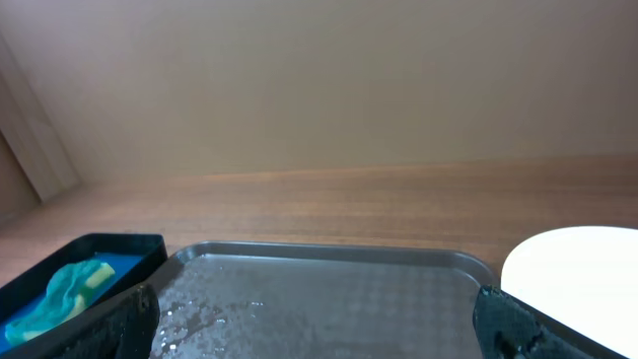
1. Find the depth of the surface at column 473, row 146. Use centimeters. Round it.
It's about 57 cm away.
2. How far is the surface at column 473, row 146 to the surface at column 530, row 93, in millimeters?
Roughly 115 mm in a straight line.
